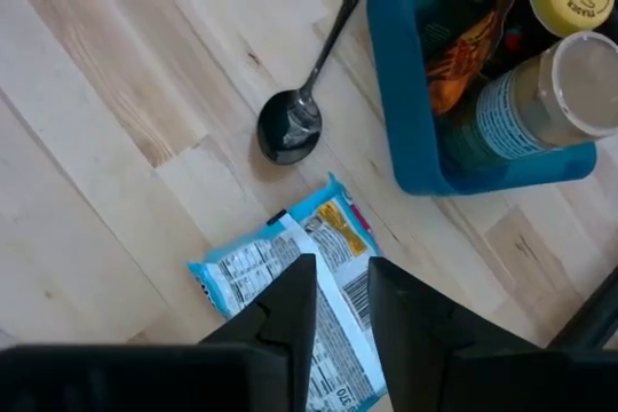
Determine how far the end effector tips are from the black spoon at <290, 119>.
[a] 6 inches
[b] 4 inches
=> [a]
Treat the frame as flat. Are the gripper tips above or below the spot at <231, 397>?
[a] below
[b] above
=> [b]
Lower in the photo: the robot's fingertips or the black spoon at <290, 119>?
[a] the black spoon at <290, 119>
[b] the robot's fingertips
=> [b]
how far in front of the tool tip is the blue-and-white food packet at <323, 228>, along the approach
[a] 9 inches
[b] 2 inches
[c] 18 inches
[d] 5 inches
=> [d]
